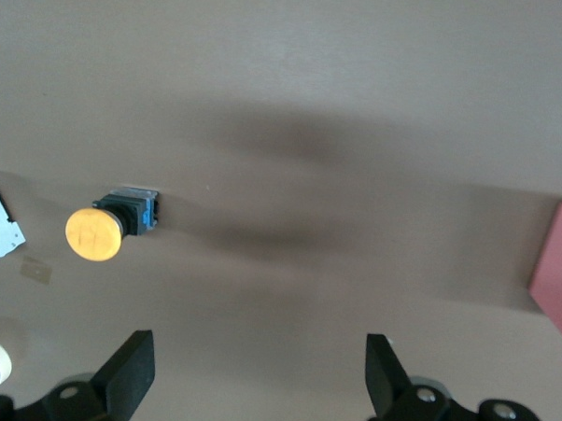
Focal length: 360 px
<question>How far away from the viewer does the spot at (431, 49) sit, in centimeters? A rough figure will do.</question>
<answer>Maybe 27 centimeters.</answer>
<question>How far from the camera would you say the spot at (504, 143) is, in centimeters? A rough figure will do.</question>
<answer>The spot at (504, 143) sits about 29 centimeters away.</answer>
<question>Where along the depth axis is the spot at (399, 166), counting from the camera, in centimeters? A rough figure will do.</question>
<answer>Looks like 30 centimeters.</answer>
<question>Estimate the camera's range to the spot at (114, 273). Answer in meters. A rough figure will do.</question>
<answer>About 0.35 meters from the camera.</answer>
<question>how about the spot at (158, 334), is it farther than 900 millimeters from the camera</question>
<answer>no</answer>
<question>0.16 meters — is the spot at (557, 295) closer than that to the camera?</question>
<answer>no</answer>
